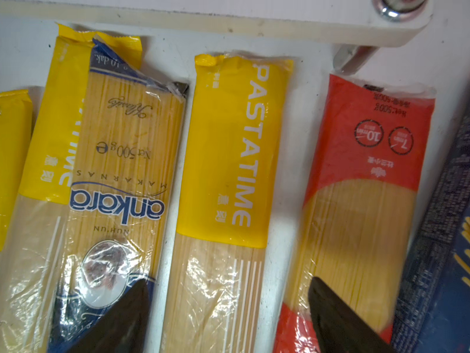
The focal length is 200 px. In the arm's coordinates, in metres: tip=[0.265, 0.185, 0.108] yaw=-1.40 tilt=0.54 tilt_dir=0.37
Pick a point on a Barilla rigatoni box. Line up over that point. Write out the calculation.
Barilla rigatoni box: pixel (456, 313)
Spot straight below the gripper: (233, 244)
Gap right in the picture ≈ 0.158 m
Gap up in the picture ≈ -0.037 m
Picture right, in the arm's axes = (cos(yaw), sin(yaw)) = (cos(-1.40), sin(-1.40)) = (0.170, -0.985)
Picture up, in the arm's axes = (-sin(yaw), cos(yaw)) = (0.985, 0.170)
Move = gap right * picture right + gap up * picture up = 0.158 * (0.170, -0.985) + (-0.037) * (0.985, 0.170) = (-0.010, -0.162) m
Target = tip + move = (0.265, 0.185) + (-0.010, -0.162) = (0.255, 0.023) m
Distance to move = sqrt((-0.010)^2 + (-0.162)^2) = 0.162 m
Already lined up (within 0.02 m)? 0.162 >= 0.02, so no
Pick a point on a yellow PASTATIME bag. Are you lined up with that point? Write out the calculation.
Yellow PASTATIME bag: pixel (235, 125)
Spot straight below the gripper: (233, 244)
Gap right in the picture ≈ 0.003 m
Gap up in the picture ≈ 0.094 m
Picture right, in the arm's axes = (cos(yaw), sin(yaw)) = (cos(-1.40), sin(-1.40)) = (0.170, -0.985)
Picture up, in the arm's axes = (-sin(yaw), cos(yaw)) = (0.985, 0.170)
Move = gap right * picture right + gap up * picture up = 0.003 * (0.170, -0.985) + 0.094 * (0.985, 0.170) = (0.093, 0.013) m
Target = tip + move = (0.265, 0.185) + (0.093, 0.013) = (0.358, 0.198) m
Distance to move = sqrt(0.093^2 + 0.013^2) = 0.094 m
Lined up (within 0.02 m)? 0.094 >= 0.02, so no
